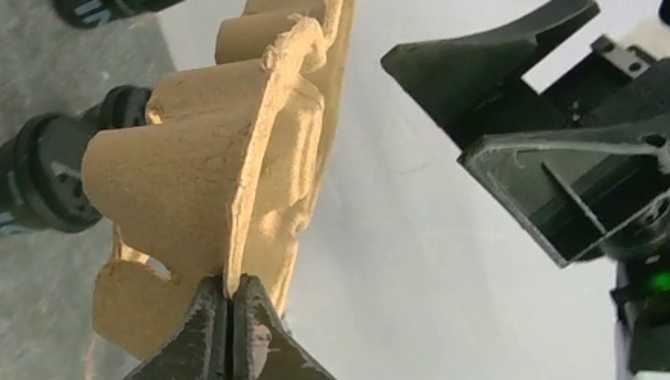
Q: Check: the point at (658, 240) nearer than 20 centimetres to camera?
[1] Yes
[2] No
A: 2
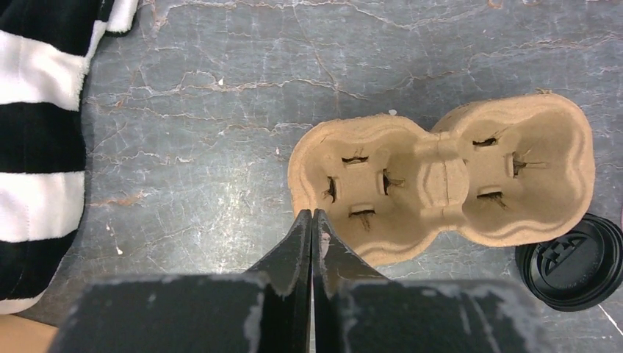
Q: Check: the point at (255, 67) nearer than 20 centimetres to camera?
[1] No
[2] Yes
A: 1
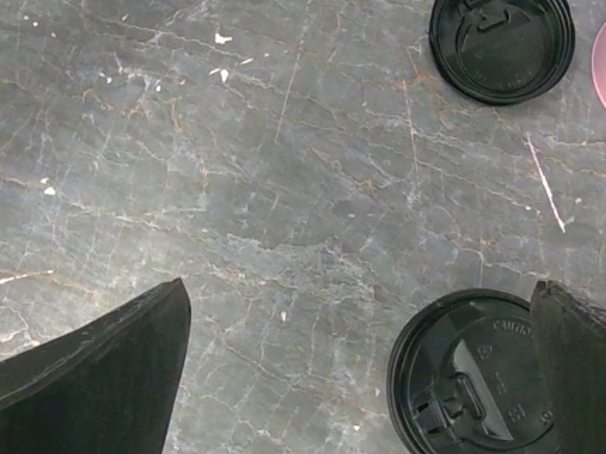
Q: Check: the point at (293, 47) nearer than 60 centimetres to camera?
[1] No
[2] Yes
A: 2
